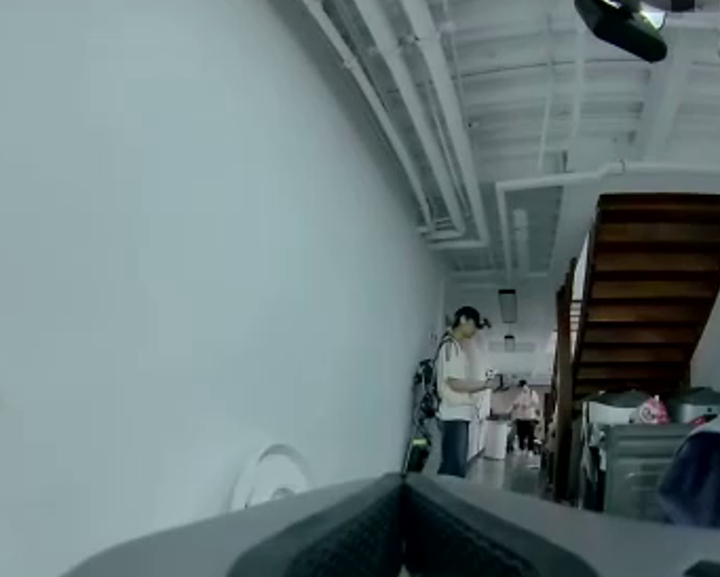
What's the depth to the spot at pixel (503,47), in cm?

133.8 cm

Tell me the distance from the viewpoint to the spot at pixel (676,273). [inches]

76.2 in

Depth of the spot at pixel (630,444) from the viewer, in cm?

115.4 cm

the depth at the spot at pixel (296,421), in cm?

110.0 cm

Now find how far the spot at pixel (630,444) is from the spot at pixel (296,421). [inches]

63.7 in

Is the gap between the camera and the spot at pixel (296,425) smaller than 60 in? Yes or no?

yes

